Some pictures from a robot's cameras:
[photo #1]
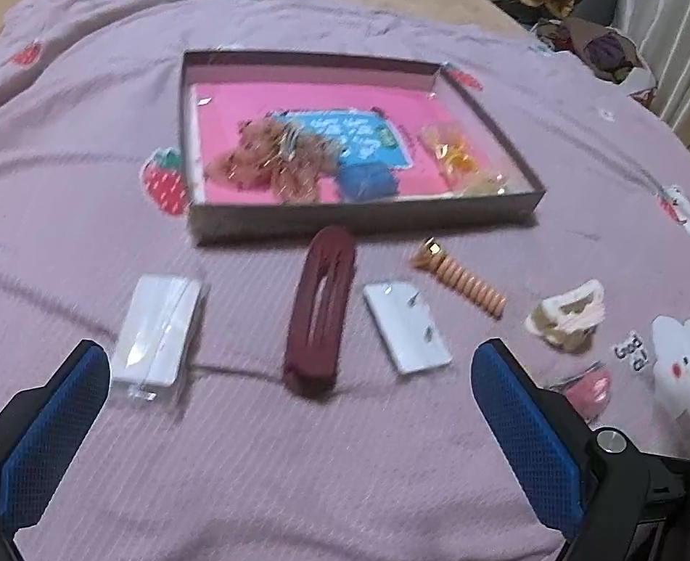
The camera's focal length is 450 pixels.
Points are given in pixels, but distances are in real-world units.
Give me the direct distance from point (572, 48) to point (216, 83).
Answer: ~61.7 inches.
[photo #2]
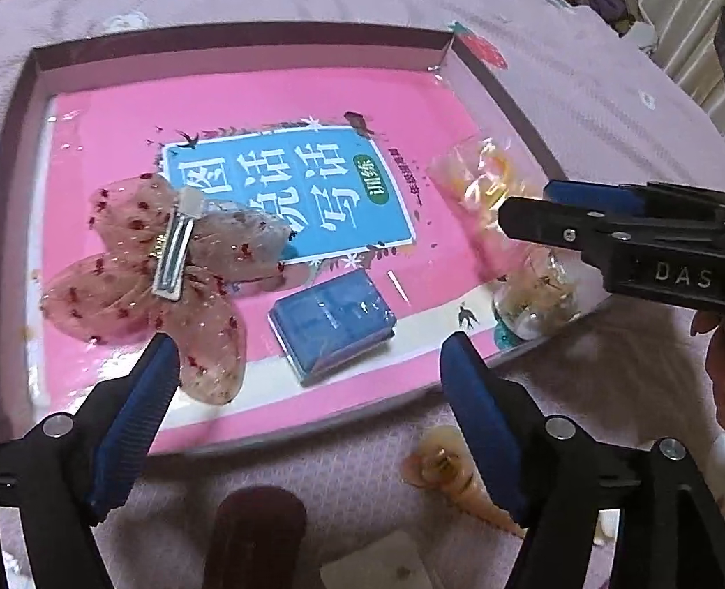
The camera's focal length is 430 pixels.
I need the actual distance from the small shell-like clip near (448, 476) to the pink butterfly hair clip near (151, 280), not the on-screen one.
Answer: ~5.5 inches.
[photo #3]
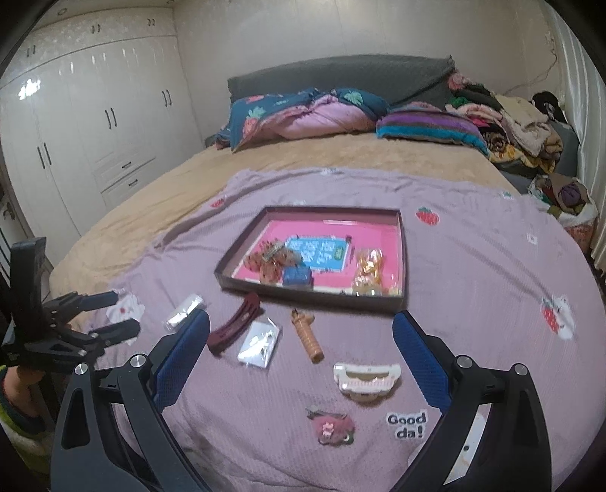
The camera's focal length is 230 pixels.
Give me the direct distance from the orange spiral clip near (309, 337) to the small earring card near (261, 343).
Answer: ~2.5 inches.
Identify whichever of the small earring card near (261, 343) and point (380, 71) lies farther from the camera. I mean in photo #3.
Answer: Point (380, 71).
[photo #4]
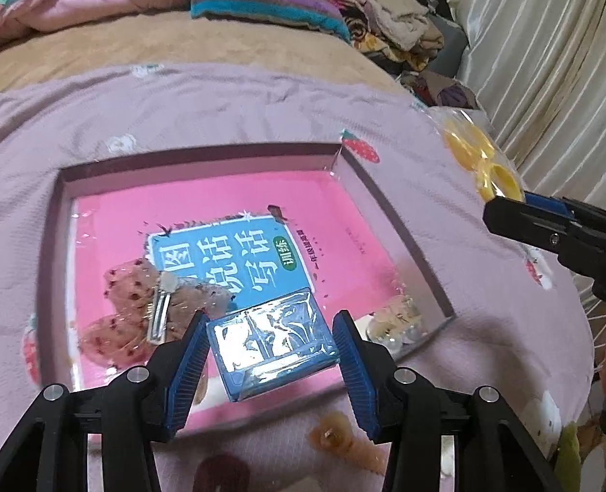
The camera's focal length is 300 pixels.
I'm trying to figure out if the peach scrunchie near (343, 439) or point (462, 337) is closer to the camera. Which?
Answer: The peach scrunchie near (343, 439).
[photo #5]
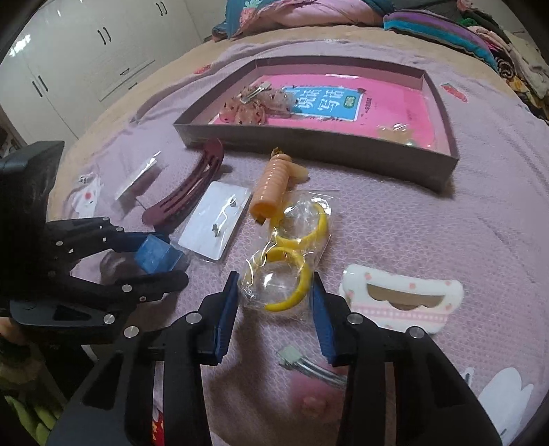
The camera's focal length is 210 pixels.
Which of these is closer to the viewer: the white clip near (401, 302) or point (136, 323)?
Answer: The white clip near (401, 302).
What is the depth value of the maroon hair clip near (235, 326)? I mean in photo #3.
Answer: ~12.4 inches.
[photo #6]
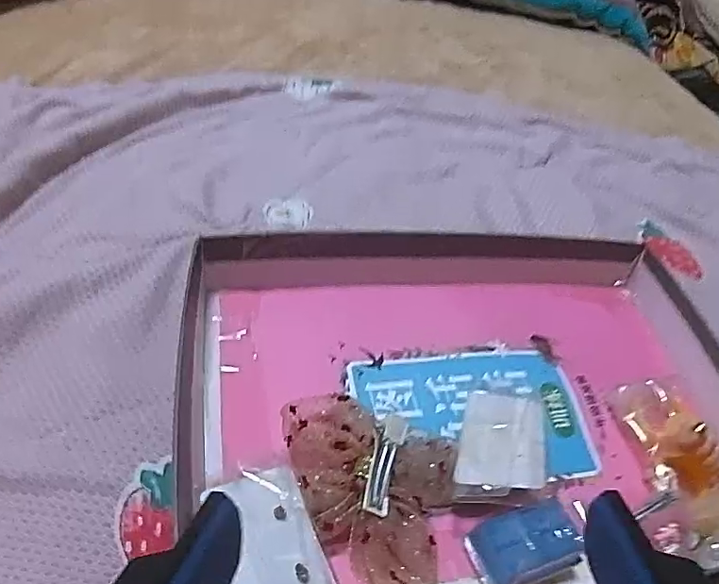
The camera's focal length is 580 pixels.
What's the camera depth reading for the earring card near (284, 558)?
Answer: ~8.2 inches.
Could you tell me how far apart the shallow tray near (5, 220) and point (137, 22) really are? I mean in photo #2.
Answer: ~7.6 inches.
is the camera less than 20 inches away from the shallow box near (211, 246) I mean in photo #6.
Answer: Yep.
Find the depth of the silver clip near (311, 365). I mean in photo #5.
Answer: ~3.7 inches.
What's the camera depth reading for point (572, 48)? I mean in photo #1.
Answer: ~55.0 inches.
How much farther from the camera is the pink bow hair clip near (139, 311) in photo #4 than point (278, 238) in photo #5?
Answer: 1.6 inches.
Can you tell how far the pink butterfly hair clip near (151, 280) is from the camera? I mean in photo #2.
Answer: ~5.8 inches.
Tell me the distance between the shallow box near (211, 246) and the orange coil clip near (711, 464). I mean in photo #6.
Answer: ~11.7 inches.
